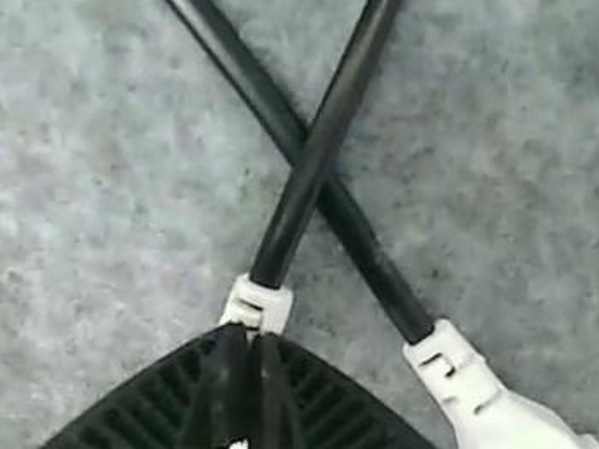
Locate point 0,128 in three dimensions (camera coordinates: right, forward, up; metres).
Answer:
(-0.046, 0.118, 0.015)

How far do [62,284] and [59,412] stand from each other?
2.5cm

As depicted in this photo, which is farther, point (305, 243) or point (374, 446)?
point (305, 243)

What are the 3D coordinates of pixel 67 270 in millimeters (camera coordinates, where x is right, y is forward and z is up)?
(-38, 127, -8)

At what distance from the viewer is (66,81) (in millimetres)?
116

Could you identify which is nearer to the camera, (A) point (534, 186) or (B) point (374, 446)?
(B) point (374, 446)

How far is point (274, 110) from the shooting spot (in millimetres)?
116

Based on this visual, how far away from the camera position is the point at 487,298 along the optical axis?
13.0cm

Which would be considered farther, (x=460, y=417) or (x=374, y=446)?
(x=460, y=417)

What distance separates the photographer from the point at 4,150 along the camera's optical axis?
12.0 centimetres

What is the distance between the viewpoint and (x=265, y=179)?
0.12m

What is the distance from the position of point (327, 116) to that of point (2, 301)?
6.2cm

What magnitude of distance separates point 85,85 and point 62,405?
0.187ft

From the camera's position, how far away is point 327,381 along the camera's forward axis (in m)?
0.12

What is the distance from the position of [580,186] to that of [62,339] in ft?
0.29

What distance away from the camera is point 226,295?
0.422 ft

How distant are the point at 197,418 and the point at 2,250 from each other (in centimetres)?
4.4

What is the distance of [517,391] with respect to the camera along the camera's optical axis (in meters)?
0.14

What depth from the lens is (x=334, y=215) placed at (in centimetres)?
12.2

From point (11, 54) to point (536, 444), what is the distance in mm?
102

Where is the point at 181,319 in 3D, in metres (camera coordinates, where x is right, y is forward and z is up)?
(-0.020, 0.130, -0.016)
